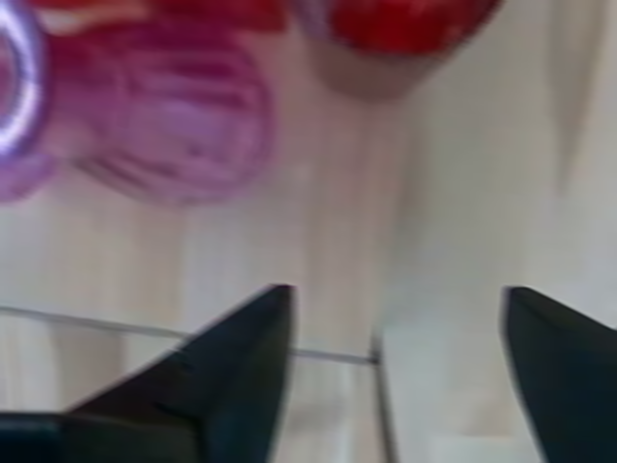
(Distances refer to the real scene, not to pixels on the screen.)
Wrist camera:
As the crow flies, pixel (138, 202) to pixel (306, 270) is 8 cm.
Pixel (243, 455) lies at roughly 8 cm from the camera.
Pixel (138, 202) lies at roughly 23 cm from the camera.
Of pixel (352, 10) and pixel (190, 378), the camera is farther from pixel (352, 10).
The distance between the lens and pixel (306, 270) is 23 cm.
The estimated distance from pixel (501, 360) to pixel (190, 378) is 25 cm.
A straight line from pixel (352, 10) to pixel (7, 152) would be 6 cm long.
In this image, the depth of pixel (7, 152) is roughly 9 cm.
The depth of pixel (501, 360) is 28 cm.
